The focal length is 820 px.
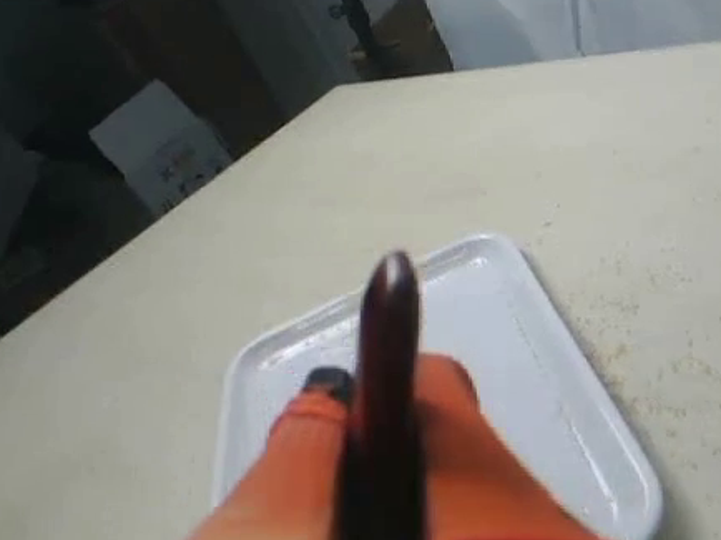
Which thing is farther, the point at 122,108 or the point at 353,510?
the point at 122,108

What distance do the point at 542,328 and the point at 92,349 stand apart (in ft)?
1.34

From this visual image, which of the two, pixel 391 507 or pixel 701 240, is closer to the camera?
pixel 391 507

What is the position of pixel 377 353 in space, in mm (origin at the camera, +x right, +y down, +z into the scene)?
(2, 9, 88)

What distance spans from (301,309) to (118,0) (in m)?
1.36

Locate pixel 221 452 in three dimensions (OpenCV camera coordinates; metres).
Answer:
(-0.073, 0.096, 0.444)

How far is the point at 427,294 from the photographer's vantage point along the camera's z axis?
1.631 feet

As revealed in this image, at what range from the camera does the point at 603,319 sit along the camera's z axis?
404 mm

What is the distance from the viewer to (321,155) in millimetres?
806

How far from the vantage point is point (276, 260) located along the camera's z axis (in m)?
0.65

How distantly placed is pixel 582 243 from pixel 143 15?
1.50m

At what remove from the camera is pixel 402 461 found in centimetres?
9.3

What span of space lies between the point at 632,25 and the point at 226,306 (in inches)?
19.41

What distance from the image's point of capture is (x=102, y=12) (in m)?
1.68

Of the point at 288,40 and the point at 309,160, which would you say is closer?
the point at 309,160

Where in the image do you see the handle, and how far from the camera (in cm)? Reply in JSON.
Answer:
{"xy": [387, 343], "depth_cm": 8.8}

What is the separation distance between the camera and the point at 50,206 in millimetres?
1787

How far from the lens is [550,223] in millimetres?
500
